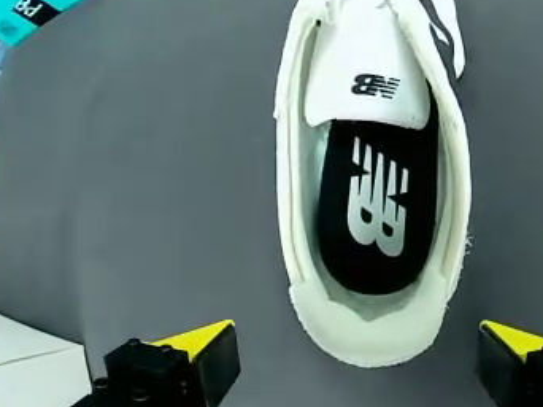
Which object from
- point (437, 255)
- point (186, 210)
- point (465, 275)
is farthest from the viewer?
point (186, 210)

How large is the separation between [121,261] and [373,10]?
24.6cm

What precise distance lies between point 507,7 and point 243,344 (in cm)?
32.2

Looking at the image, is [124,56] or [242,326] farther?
[124,56]

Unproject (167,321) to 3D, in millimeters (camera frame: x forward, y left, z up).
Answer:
(231, 81, -85)

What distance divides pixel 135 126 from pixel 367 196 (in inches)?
7.95

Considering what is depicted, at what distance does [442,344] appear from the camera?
0.17 meters

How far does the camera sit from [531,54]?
0.17 metres

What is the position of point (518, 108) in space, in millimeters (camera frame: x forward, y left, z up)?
(174, -162, 66)

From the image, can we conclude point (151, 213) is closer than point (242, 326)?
No

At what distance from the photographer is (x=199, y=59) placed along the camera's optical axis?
0.825 feet

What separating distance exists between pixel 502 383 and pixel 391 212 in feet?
0.32

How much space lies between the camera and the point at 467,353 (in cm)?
16.8

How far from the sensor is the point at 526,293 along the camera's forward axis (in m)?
0.16

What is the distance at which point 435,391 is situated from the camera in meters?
0.17

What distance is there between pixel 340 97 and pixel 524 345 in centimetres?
11.2

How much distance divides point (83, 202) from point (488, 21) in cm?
36.7

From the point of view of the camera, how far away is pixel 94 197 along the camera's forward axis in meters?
0.27

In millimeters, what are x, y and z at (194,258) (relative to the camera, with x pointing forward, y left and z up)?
(229, 55, -37)

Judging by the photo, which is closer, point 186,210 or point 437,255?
point 437,255

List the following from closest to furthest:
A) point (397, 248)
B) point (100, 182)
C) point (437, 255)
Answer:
1. point (437, 255)
2. point (397, 248)
3. point (100, 182)

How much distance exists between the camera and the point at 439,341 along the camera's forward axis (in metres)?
0.17

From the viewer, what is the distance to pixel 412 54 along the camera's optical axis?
0.14 meters
